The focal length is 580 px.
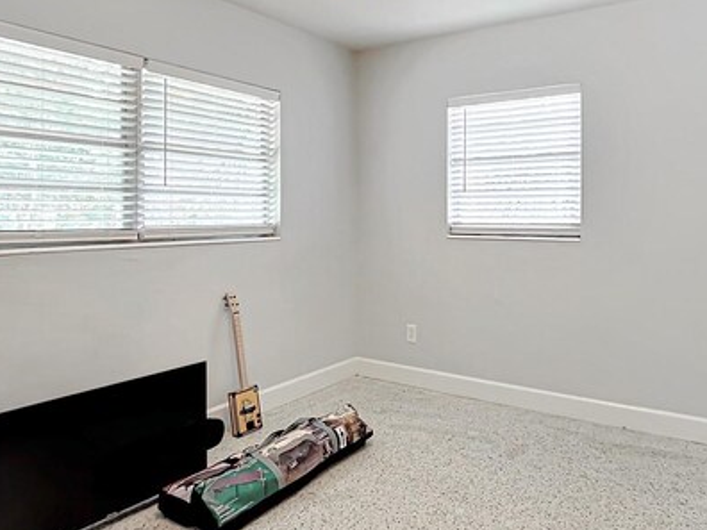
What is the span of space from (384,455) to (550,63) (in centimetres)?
254

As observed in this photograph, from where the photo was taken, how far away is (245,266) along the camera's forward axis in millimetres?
3721

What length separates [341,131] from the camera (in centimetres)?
436

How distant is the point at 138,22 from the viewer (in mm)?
3023

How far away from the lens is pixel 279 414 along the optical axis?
152 inches

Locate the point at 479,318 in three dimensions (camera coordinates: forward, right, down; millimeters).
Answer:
(3968, 875, 361)

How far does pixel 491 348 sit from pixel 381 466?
4.20 ft

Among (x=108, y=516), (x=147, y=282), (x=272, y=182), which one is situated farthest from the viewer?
(x=272, y=182)

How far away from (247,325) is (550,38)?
8.66ft

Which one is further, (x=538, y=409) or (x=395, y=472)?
(x=538, y=409)

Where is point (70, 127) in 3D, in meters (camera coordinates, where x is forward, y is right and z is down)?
(2.82, -1.32, -0.66)

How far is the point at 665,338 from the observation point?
3.23 metres

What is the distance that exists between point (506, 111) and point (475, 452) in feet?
7.02

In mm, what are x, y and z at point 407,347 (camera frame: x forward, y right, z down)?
(4358, 419, 598)

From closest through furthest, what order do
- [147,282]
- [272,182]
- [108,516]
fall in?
[108,516]
[147,282]
[272,182]

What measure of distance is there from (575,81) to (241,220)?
2.26 meters

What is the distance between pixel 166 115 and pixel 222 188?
56 centimetres

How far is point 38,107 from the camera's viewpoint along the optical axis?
270 centimetres

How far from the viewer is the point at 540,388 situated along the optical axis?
12.2 ft

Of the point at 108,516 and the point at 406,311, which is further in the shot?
the point at 406,311

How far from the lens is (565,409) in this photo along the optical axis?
11.9 feet

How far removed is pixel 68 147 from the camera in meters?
2.83

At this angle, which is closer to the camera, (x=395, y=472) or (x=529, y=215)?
(x=395, y=472)
